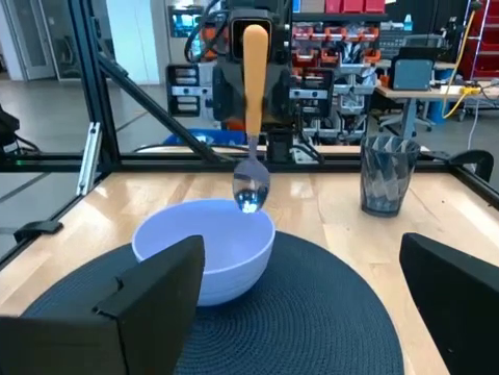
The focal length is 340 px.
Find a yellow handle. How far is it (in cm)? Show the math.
Pixel: (257, 40)
Opposite edges: (255, 24), (255, 135)
Size in the image = 135 - 24 = 111 px
Actual size: about 9.4 cm
Distance = focal length * actual size / size in the image = 340 * 9.4 / 111 = 28.8 cm
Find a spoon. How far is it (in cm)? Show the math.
Pixel: (252, 173)
Opposite edges: (251, 25), (251, 213)
Size in the image = 213 - 25 = 188 px
Actual size: about 17.3 cm
Distance = focal length * actual size / size in the image = 340 * 17.3 / 188 = 31.3 cm
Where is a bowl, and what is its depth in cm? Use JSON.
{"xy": [236, 232], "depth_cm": 42.0}
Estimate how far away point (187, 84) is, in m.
0.373
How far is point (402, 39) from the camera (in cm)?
355.0
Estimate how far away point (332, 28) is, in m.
2.061
